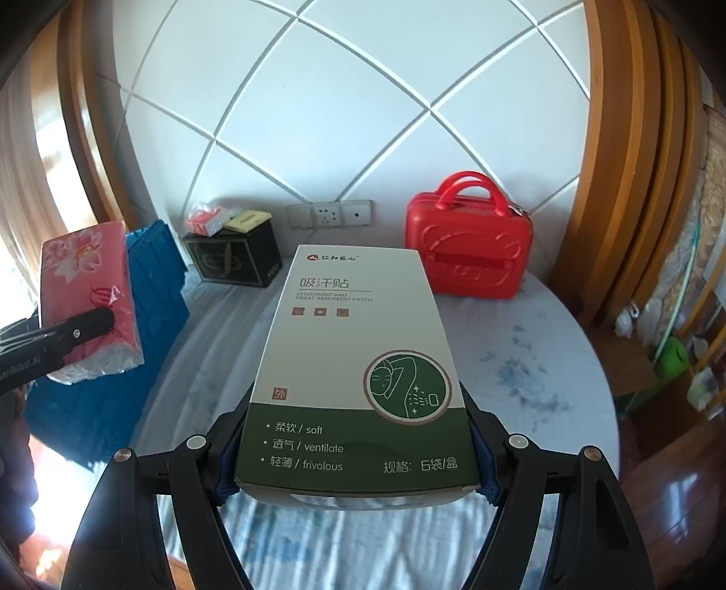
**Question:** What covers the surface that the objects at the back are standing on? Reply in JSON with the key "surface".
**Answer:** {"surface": "a pale blue cloth with a floral pattern"}

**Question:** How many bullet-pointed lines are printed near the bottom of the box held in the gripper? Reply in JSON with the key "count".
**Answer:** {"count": 3}

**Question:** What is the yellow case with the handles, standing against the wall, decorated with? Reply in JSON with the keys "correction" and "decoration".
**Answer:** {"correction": "the case is red, not yellow", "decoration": "a raised cartoon face with a bow"}

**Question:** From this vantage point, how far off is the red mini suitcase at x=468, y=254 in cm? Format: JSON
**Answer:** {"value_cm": 56.6}

